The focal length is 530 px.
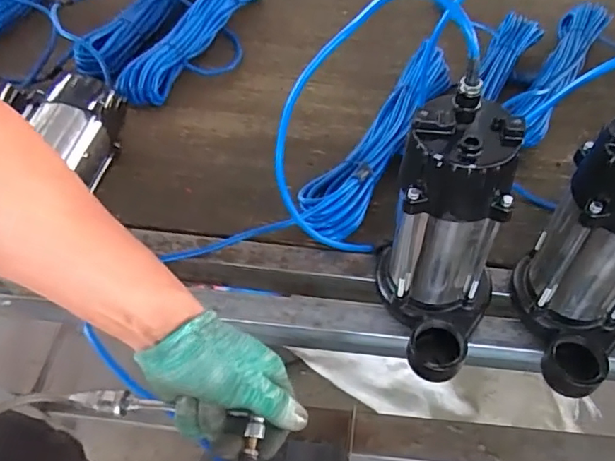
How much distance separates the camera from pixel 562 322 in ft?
1.682

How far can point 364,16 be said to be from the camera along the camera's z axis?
0.422 meters

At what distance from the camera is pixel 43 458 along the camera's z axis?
0.665m

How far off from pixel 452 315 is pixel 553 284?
0.343 feet

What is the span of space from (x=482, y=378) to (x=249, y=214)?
0.804 m

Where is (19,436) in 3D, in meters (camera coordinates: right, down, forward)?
(-0.329, 0.238, 0.637)

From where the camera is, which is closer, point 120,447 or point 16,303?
point 16,303

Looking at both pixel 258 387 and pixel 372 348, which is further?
pixel 372 348

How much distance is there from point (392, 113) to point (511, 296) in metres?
0.293

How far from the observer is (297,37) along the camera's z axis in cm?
92.1

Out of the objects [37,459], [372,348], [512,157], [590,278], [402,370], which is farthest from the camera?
[402,370]

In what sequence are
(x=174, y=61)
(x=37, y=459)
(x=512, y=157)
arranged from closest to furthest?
(x=512, y=157), (x=37, y=459), (x=174, y=61)

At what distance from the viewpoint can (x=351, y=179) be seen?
2.051 ft

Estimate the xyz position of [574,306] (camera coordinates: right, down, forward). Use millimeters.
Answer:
(266, 75, 502)

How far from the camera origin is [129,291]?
15.93 inches

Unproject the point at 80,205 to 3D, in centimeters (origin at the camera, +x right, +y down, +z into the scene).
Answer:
(-15.8, -1.7, 38.8)

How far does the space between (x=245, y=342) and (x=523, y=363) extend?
321 millimetres

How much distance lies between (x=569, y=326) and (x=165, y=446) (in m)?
1.106

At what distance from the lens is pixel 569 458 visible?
1.545 ft

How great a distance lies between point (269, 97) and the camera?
81.2 centimetres

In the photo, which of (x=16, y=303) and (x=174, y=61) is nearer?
(x=16, y=303)

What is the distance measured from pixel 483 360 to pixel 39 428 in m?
0.551

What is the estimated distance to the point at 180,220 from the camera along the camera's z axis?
2.189 ft
